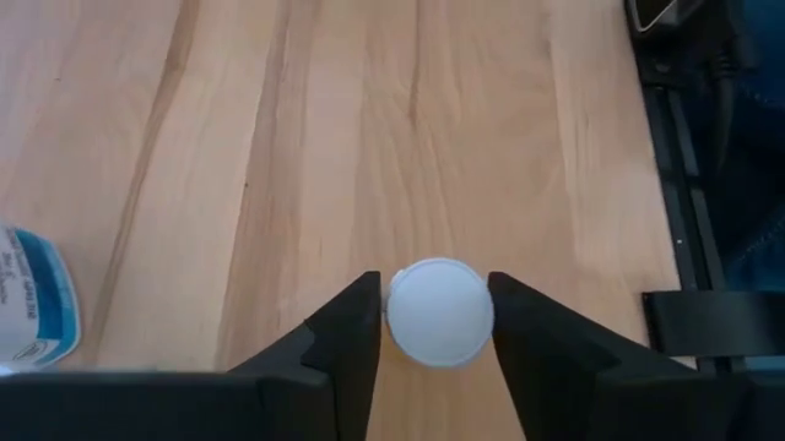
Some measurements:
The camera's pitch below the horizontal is 70 deg.
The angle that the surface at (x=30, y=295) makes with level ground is 87 deg.
